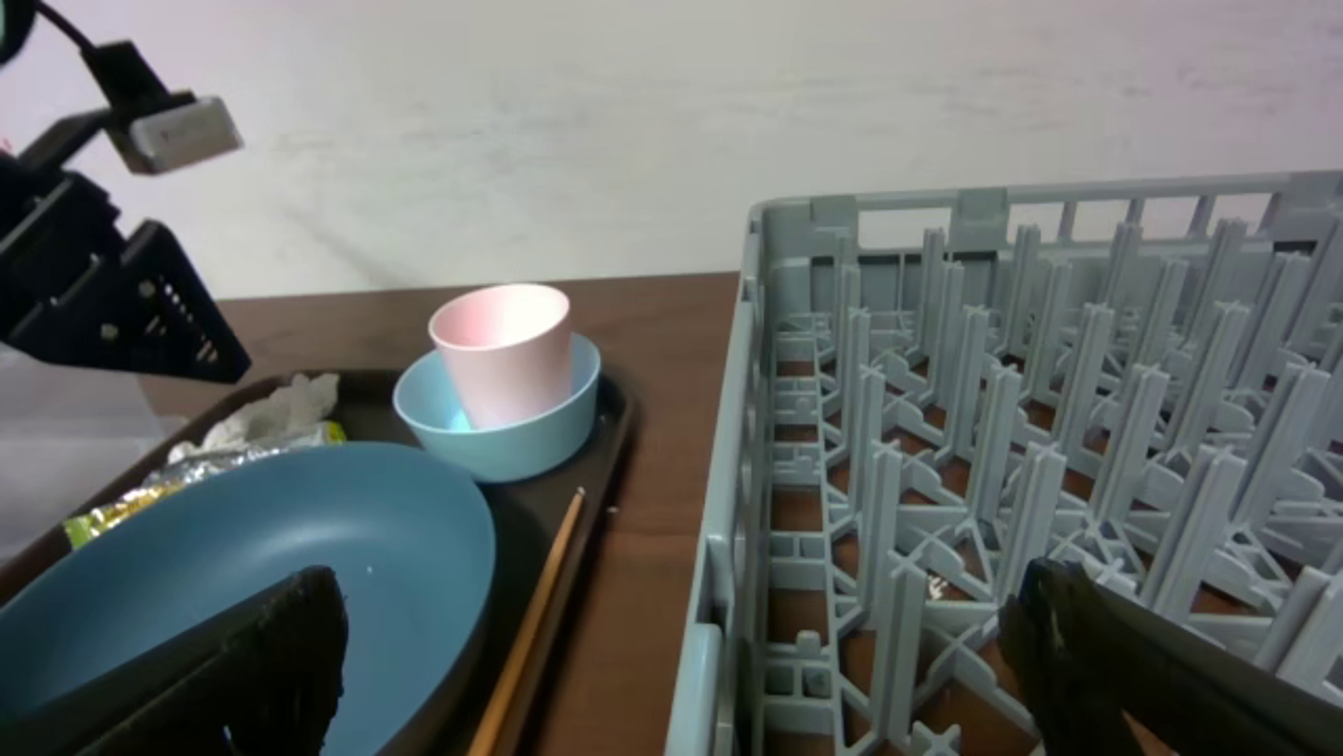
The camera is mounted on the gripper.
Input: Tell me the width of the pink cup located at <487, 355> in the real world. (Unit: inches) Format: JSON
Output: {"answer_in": 2.6}
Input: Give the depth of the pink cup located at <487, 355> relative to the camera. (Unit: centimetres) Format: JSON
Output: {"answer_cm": 34.0}
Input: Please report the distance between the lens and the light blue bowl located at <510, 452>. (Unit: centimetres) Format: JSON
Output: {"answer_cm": 36.0}
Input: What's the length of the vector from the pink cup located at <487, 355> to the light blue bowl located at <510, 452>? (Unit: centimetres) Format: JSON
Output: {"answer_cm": 5.5}
